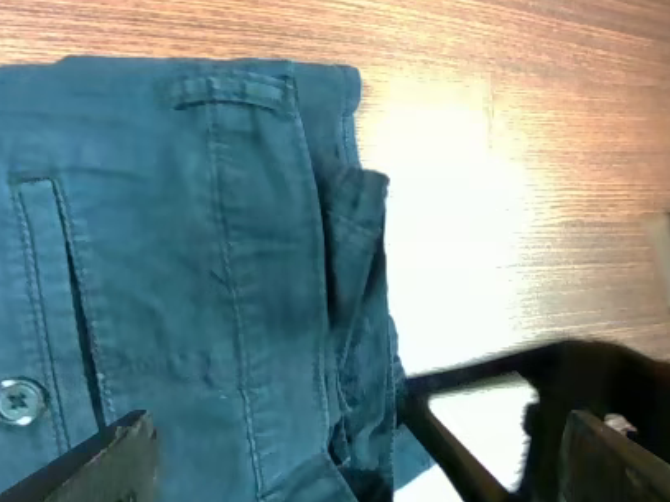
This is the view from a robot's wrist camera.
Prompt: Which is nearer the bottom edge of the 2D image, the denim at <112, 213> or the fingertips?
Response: the fingertips

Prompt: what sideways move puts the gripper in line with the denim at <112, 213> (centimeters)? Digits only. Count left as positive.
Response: 10.0

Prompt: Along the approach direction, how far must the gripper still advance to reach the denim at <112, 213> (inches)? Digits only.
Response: 4.9

